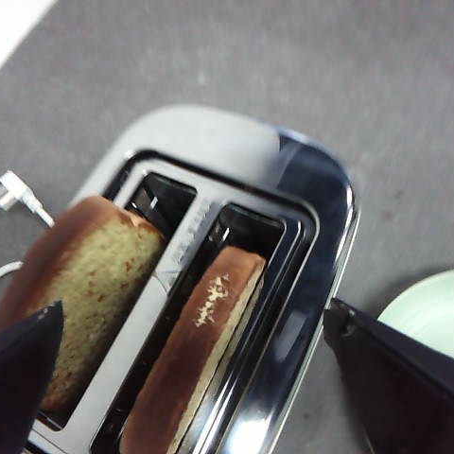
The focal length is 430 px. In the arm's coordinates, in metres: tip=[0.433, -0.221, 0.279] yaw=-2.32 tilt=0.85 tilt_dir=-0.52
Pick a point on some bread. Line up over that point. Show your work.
Bread: at (97, 280)
Going straight down, the gripper lands at: (219, 337)
Offset right in the picture: about -0.067 m
Offset up in the picture: about 0.037 m
Picture right, in the arm's axes = (cos(yaw), sin(yaw)) = (cos(-2.32), sin(-2.32)) = (-0.681, -0.732)
Picture up, in the arm's axes = (-sin(yaw), cos(yaw)) = (0.732, -0.681)
Move = offset right * picture right + offset up * picture up = -0.067 * (-0.681, -0.732) + 0.037 * (0.732, -0.681) = (0.073, 0.024) m
New position = tip + move = (0.433, -0.221) + (0.073, 0.024) = (0.506, -0.197) m
Distance to move = sqrt(0.073^2 + 0.024^2) = 0.077 m
Lined up to begin with (within 0.02 m)? 0.077 >= 0.02, so no
